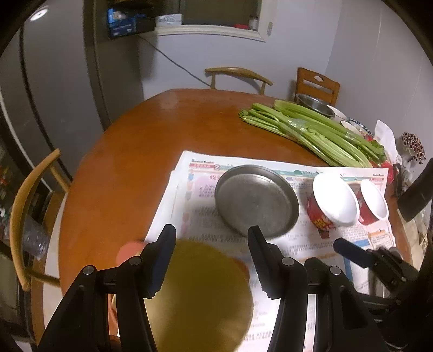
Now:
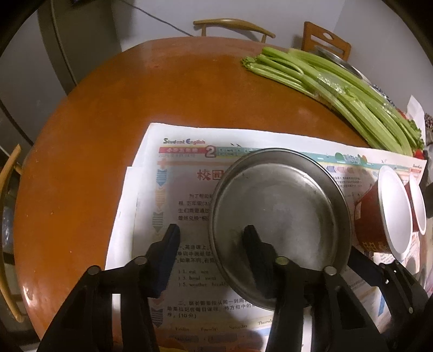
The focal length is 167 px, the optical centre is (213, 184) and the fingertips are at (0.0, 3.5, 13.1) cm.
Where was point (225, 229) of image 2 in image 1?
[223, 201]
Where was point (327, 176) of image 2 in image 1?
[284, 182]
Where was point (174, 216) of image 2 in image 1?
[197, 194]
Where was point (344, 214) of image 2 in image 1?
[295, 203]
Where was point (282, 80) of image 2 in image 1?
[264, 127]
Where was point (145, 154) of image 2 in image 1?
[181, 166]
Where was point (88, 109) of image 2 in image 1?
[137, 135]
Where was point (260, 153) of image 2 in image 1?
[242, 167]
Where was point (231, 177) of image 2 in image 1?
[226, 179]
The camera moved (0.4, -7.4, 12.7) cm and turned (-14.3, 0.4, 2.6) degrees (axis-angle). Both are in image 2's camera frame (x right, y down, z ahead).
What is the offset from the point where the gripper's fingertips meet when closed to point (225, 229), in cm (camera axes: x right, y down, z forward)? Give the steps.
Match in image 1: (223, 201)
Lens distortion: small
With the camera's turn undone = (223, 201) rotated by (14.3, -0.4, -2.6) degrees = (222, 159)
Parallax in y = 159 - 229 = -70 px
Pixels from centre = 159 - 184 = -25 px
Depth = (focal length × move down - pixels from centre × move ahead) / parallax = (167 × (-7.4) - (-25) × 12.7) / (-70) = (-1235.8 - (-317.5)) / (-70) = -918.3 / (-70) = 13.1 cm
Right of the camera = (x - centre x) × depth / focal length = (225 - 213) × 13.1 / 167 = 0.9 cm
Down from the camera = (y - centre y) × depth / focal length = (229 - 184) × 13.1 / 167 = 3.5 cm
Offset = (right, down, depth) - fingertips = (0.9, 3.5, 13.1) - (0.0, 3.5, 13.1) = (0.9, 0.0, 0.0) cm
Between the fingers? yes
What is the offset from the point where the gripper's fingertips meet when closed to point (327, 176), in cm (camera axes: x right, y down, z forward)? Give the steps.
Match in image 1: (284, 182)
Lens distortion: too large to triangulate
Depth by eye ≈ 14.0 cm
Right of the camera ≈ 11.4 cm
Down from the camera ≈ -0.9 cm
Offset = (right, down, depth) - fingertips = (11.4, -0.9, 14.0) - (0.0, 3.5, 13.1) = (11.4, -4.4, 0.9) cm
Between the fingers? no
